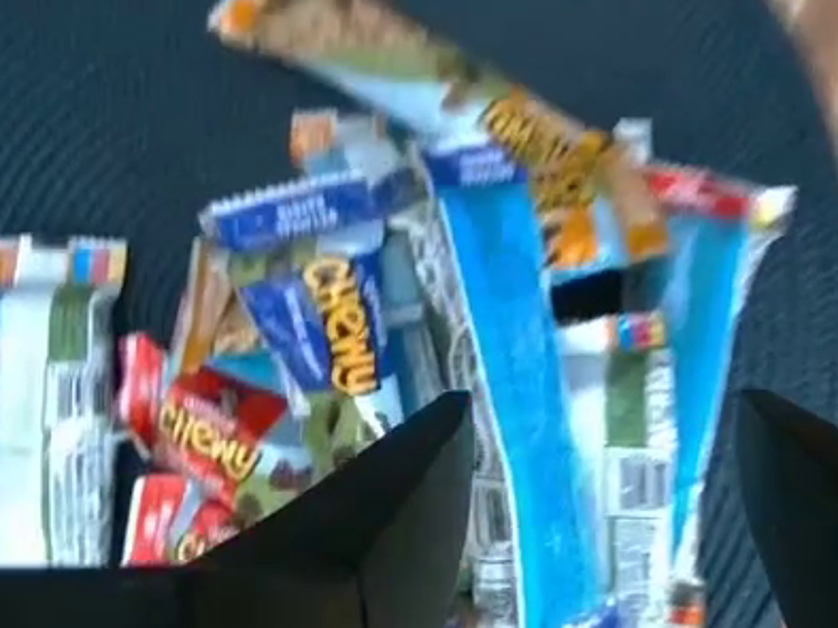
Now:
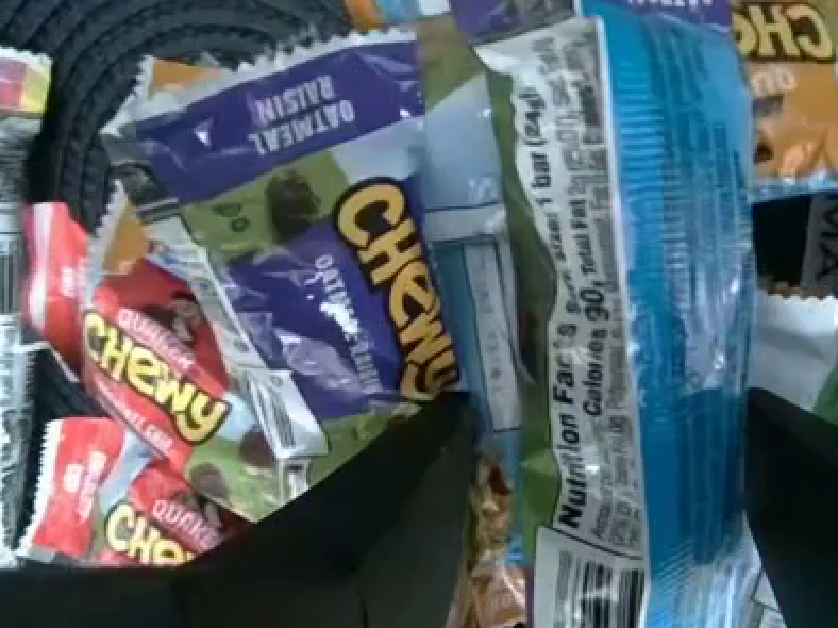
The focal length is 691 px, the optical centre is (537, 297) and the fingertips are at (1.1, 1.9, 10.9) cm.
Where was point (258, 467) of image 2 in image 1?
[283, 489]
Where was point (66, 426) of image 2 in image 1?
[147, 483]
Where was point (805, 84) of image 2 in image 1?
[573, 217]
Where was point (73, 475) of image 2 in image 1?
[151, 520]
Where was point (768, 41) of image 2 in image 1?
[554, 195]
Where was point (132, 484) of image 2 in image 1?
[193, 519]
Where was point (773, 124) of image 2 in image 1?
[558, 241]
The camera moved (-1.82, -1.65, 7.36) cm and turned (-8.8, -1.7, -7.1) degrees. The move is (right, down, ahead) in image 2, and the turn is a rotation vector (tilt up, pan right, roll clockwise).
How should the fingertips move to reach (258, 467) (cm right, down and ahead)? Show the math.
Match in image 1: (283, 489)
Lens distortion: small
Corrected for the turn = (283, 489) rotated by (8.8, 1.7, 7.1) degrees = (298, 347)
Disparity in y = 347 - 467 = -120 px
Pixels from centre = 347 - 297 = 50 px
Depth = (focal length * move down - pixels from centre * move ahead) / disparity = (691 * (-1.65) - 50 * 7.36) / (-120) = (-1140.15 - 368) / (-120) = -1508.15 / (-120) = 12.6 cm
Right of the camera = (x - centre x) * depth / focal length = (258 - 537) * 12.6 / 691 = -5.1 cm
Down from the camera = (y - centre y) * depth / focal length = (467 - 297) * 12.6 / 691 = 3.1 cm
Offset = (right, down, depth) - fingertips = (-5.1, 3.1, 12.6) - (1.1, 1.9, 10.9) = (-6.2, 1.2, 1.7) cm
If I closed now, would that point be between the fingertips? no
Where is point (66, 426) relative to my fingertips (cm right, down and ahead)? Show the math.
Match in image 1: (147, 483)
Lens distortion: small
Corrected for the turn = (147, 483) rotated by (8.8, 1.7, 7.1) degrees = (170, 325)
Disparity in x = 170 - 66 = 104 px
Pixels from centre = 170 - 537 = -367 px
Depth = (focal length * move right - pixels from centre * move ahead) / disparity = (691 * (-1.82) - (-367) * 7.36) / 104 = (-1257.62 - (-2701.12)) / 104 = 1443.5 / 104 = 13.9 cm
Right of the camera = (x - centre x) * depth / focal length = (66 - 537) * 13.9 / 691 = -9.5 cm
Down from the camera = (y - centre y) * depth / focal length = (426 - 297) * 13.9 / 691 = 2.6 cm
Offset = (right, down, depth) - fingertips = (-9.5, 2.6, 13.9) - (1.1, 1.9, 10.9) = (-10.6, 0.7, 3.0) cm
If I closed now, would that point be between the fingertips? no
